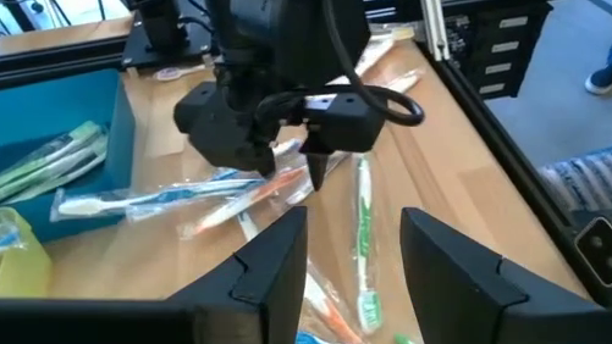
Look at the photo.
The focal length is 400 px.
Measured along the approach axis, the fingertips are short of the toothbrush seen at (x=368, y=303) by 6.3in.
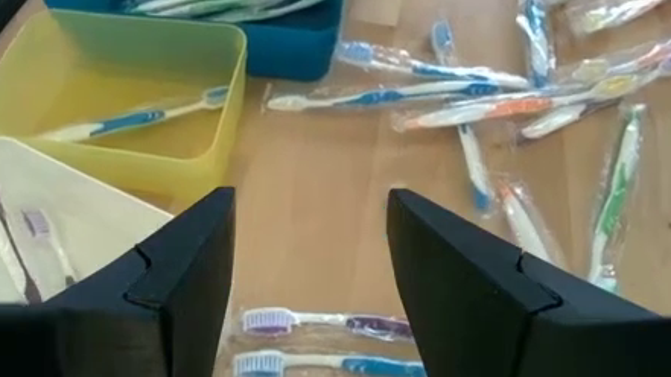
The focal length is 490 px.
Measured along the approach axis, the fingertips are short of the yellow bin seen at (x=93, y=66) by 13.3in.
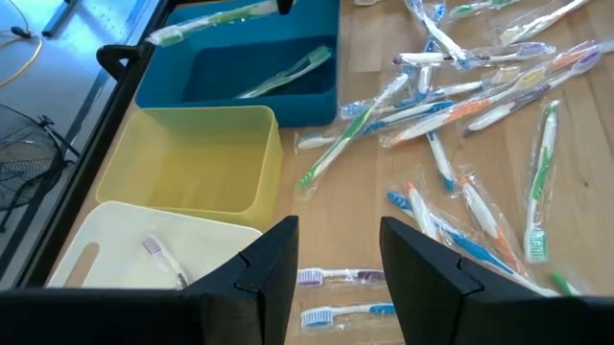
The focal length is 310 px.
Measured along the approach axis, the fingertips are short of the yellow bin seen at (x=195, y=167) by 11.2in.
